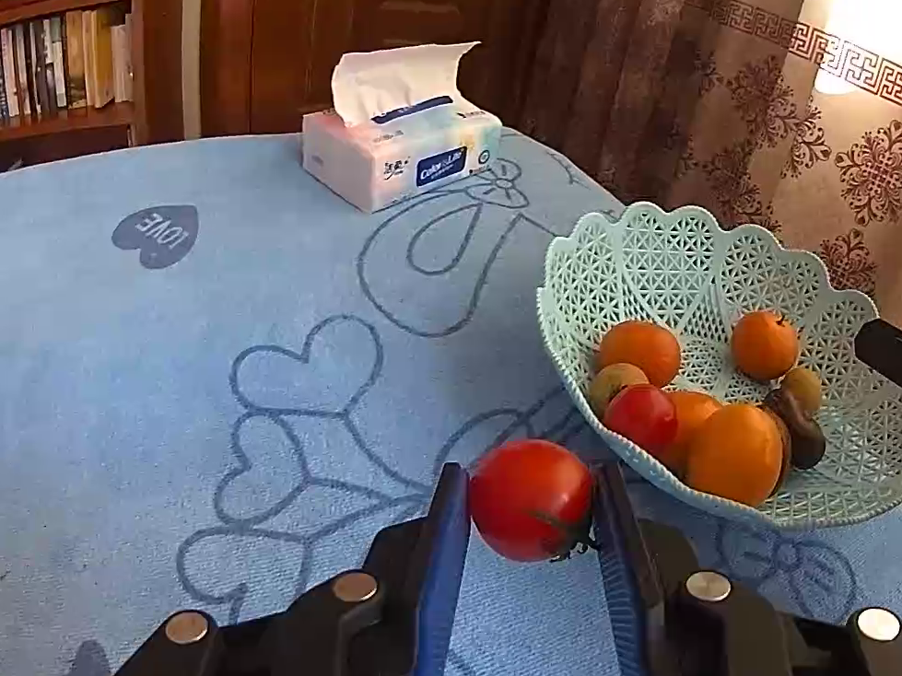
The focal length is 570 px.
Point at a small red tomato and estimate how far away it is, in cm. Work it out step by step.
Location: (528, 489)
Edges: (530, 439), (530, 561)
Apparent size = 561 − 439 = 122 px
Physical size ≈ 2.6 cm
Depth = focal length × physical size ÷ apparent size = 570 × 2.6 ÷ 122 = 12.1 cm
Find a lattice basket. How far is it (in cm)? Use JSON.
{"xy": [682, 273], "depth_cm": 34.2}
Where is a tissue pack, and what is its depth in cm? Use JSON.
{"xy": [380, 152], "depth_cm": 34.7}
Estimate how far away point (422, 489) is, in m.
0.219
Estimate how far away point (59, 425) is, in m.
0.189
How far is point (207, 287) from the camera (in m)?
0.278
